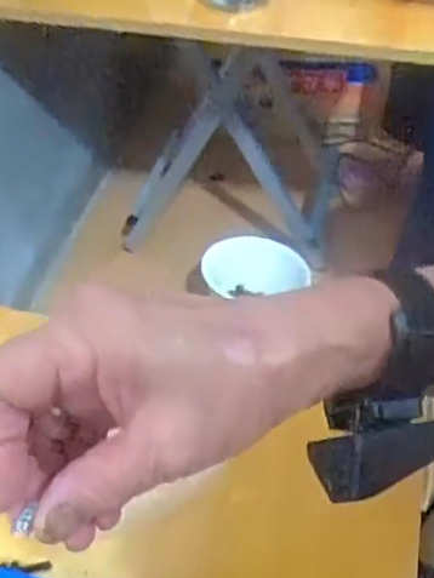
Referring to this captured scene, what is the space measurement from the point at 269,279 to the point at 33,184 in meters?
0.428

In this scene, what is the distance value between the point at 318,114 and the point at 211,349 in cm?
148.4

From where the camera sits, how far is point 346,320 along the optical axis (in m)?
0.287

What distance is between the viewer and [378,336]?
288mm

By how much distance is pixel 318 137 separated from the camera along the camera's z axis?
66.96 inches

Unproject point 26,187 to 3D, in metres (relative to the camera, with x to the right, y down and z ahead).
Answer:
(-0.318, -0.165, 1.262)

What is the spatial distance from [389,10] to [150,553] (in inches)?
28.34

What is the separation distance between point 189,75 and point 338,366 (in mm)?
952

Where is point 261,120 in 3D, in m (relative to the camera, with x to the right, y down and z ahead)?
(0.102, -0.369, 1.679)

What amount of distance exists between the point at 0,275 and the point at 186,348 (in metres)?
1.133

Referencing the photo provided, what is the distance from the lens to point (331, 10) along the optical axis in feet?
3.021

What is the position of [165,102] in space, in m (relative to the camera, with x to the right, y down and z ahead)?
(-0.082, -0.299, 1.239)

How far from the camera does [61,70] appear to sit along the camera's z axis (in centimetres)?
122.8

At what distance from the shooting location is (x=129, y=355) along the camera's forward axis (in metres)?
0.246

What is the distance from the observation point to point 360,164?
1.684 meters

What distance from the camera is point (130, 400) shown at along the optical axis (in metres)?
0.248

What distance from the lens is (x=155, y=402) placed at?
0.811ft

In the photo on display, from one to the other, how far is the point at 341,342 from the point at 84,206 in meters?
1.091
